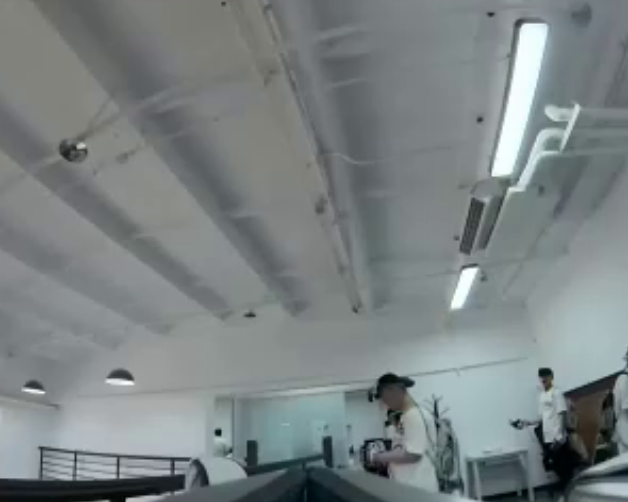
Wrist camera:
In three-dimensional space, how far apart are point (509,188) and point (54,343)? Best guess: 7.77 m.
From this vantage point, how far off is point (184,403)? Around 5.28 m.
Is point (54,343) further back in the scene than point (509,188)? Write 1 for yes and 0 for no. 1
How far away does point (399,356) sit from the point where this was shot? It's 5.06 m away.
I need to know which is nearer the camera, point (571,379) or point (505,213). That would be point (505,213).
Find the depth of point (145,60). About 2.10 m.
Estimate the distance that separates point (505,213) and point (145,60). About 3.09 m.
